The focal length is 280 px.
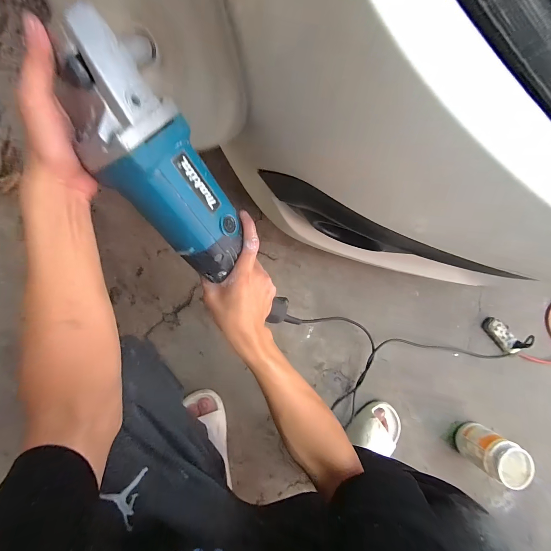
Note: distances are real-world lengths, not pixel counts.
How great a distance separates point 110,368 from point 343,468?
0.294 metres

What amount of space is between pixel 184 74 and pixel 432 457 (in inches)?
38.90

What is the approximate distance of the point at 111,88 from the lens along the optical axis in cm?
22.6

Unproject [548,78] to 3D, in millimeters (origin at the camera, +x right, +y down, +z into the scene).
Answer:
(186, -133, 187)

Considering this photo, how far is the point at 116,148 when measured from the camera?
23.7cm

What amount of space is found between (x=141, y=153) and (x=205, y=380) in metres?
0.581

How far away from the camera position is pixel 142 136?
244 mm

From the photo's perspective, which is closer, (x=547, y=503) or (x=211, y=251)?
(x=211, y=251)

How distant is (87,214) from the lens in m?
0.286

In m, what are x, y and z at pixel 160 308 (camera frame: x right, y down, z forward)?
(-0.281, 0.083, 0.679)

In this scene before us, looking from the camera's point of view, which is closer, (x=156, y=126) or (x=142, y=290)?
(x=156, y=126)

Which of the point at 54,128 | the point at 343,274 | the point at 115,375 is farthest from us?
the point at 343,274

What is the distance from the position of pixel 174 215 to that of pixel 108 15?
198mm

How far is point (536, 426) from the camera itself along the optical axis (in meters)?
0.813

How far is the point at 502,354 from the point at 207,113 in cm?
94.3

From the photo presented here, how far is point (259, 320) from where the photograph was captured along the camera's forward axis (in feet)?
1.187

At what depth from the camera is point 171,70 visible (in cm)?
29.4

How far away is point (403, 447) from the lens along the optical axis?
73.7 cm

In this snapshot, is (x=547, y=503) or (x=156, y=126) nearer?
(x=156, y=126)

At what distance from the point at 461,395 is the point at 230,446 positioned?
646mm

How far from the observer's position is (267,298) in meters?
0.373

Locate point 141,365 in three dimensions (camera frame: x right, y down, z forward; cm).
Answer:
(-17.4, 11.8, 35.9)

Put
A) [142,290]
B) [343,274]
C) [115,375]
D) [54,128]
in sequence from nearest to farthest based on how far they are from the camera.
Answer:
[54,128], [115,375], [142,290], [343,274]
